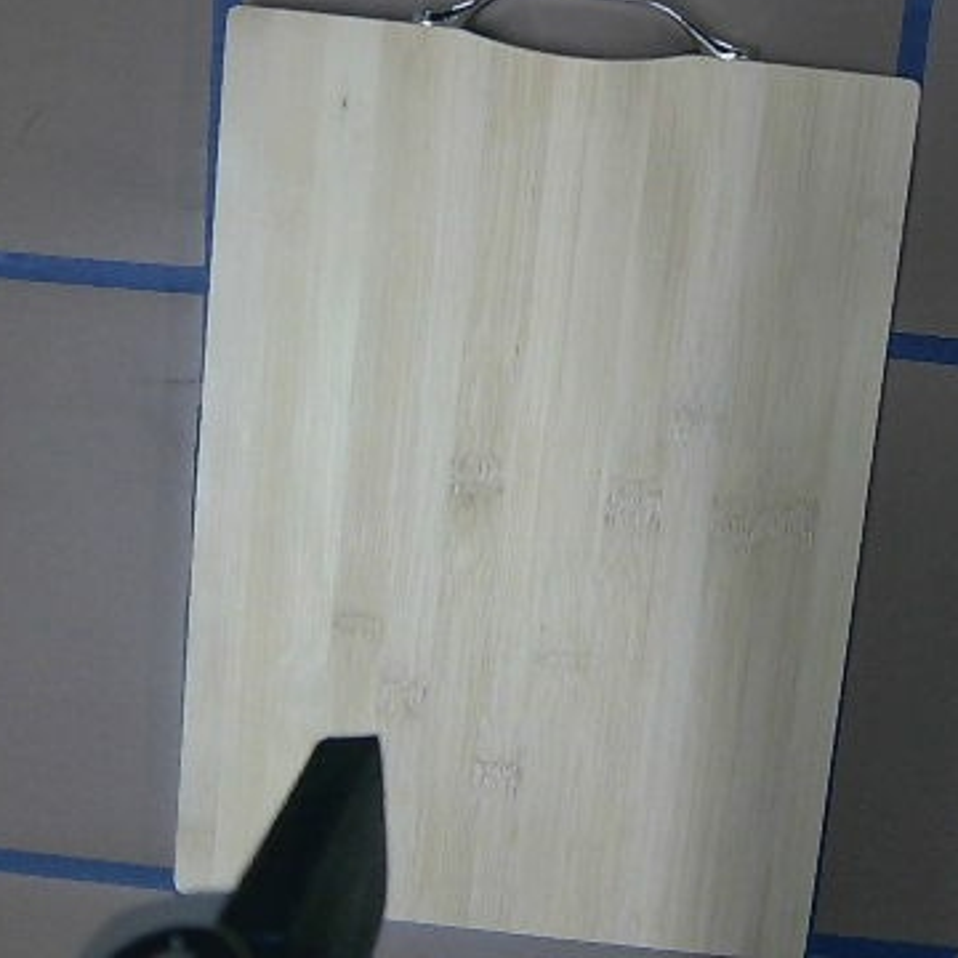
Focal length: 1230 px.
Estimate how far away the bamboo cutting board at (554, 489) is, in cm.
45.1
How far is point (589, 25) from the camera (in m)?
0.438
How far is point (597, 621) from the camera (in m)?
0.458
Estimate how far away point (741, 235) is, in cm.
43.9
